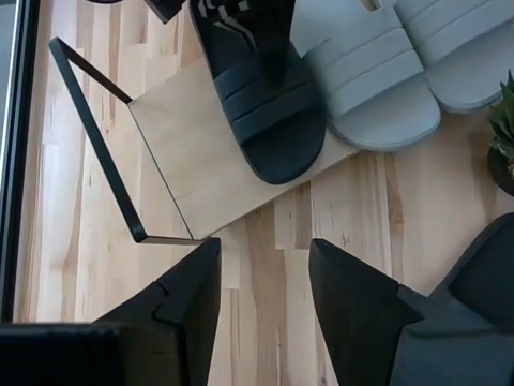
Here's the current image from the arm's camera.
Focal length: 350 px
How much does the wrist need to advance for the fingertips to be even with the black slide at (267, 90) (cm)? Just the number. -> 22.9
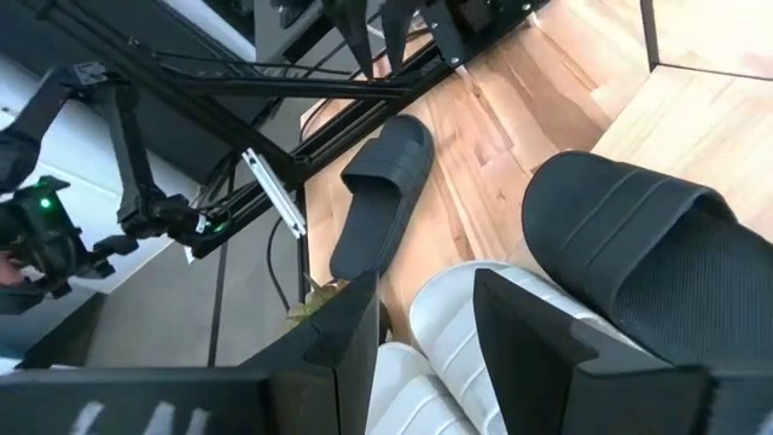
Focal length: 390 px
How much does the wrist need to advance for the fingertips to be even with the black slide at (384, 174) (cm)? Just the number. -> 34.4
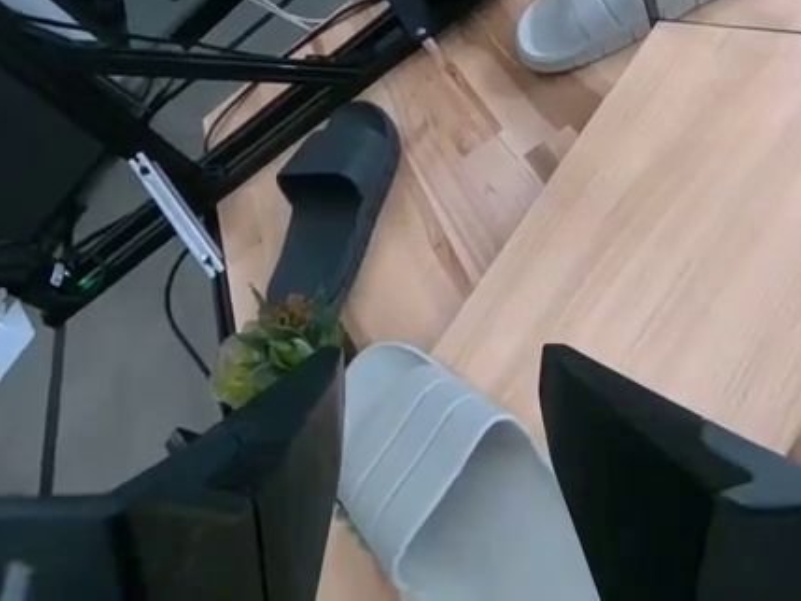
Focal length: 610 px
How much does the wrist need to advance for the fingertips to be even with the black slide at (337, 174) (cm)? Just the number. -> 43.0
